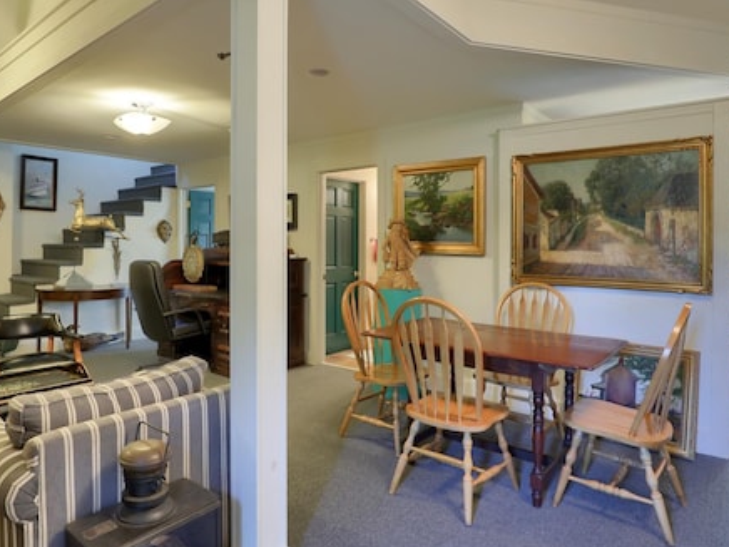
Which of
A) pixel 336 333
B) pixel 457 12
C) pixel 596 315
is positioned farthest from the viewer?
pixel 336 333

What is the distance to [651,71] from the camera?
10.6ft

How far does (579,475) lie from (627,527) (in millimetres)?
514

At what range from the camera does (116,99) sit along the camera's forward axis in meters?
3.72

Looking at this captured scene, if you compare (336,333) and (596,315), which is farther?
(336,333)

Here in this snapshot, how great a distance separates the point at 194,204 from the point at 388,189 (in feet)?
11.8

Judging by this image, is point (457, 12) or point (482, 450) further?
point (482, 450)

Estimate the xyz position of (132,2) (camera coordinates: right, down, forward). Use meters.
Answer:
(-1.12, -1.31, 2.22)

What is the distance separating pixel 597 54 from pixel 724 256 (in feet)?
4.68

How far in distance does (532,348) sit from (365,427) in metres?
1.36

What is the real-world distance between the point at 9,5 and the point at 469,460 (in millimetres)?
4523

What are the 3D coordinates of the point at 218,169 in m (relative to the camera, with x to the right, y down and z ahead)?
(-1.92, -1.36, 6.21)

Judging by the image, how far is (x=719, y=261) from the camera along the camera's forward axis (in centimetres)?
315

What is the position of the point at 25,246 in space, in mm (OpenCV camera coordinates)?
(-4373, -344, 5992)

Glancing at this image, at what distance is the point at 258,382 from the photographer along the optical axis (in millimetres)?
1746

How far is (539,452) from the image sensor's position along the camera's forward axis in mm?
2612

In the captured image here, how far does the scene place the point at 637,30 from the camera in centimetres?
305

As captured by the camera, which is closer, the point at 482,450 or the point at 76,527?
the point at 76,527

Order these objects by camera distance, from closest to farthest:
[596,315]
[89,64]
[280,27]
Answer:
[280,27]
[89,64]
[596,315]

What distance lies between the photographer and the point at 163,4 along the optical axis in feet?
6.94

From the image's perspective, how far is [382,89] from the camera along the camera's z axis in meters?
3.52

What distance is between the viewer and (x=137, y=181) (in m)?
7.13

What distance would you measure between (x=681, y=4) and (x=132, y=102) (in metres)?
3.81
